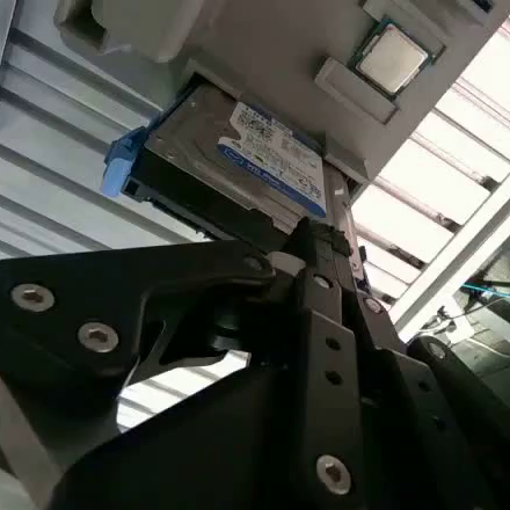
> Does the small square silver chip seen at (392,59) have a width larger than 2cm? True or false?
true
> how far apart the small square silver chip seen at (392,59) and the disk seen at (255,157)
12cm
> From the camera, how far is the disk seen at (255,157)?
22cm
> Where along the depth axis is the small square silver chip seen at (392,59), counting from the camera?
27cm
